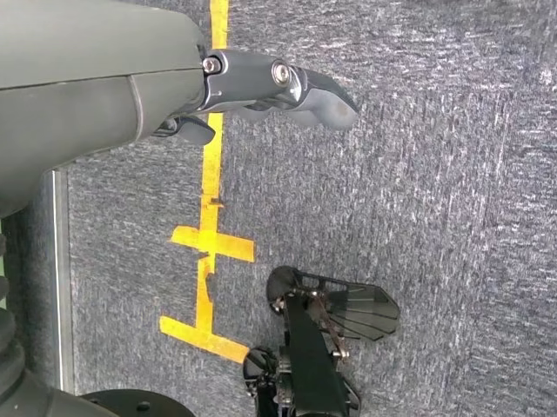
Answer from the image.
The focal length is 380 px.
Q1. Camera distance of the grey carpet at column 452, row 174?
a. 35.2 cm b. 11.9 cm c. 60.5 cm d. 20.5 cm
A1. c.

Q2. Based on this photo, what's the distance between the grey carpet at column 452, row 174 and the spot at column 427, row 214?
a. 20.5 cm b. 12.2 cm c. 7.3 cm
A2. c.

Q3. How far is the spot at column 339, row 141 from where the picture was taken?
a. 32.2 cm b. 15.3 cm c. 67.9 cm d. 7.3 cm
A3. c.

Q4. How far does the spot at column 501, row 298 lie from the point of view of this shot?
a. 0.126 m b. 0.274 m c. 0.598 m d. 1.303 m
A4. c.

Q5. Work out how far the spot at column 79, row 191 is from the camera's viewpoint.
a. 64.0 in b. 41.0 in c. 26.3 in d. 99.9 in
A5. b.

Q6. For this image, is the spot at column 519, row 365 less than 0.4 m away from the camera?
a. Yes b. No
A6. b.

